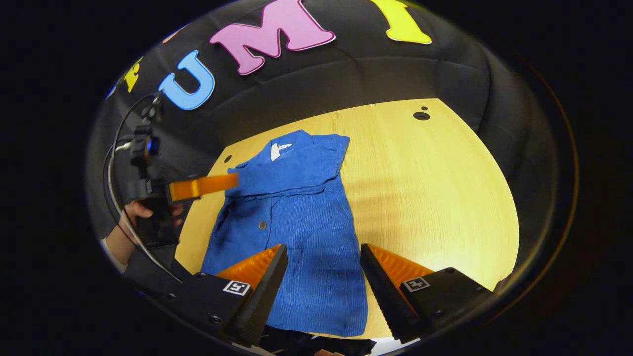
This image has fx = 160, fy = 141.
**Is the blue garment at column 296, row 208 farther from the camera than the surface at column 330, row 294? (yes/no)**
Yes

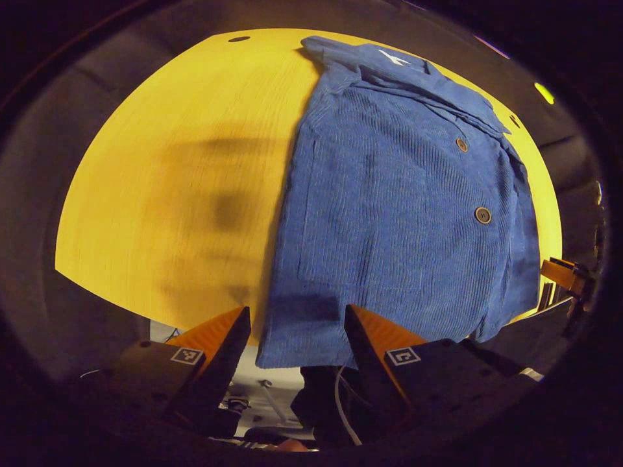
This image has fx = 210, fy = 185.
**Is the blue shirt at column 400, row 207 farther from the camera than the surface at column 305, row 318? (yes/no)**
Yes

